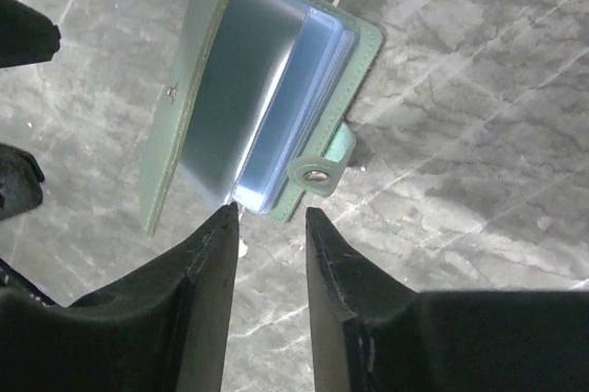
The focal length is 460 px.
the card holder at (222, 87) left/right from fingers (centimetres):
left 2
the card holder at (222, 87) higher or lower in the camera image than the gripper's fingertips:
higher
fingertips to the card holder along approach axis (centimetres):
5
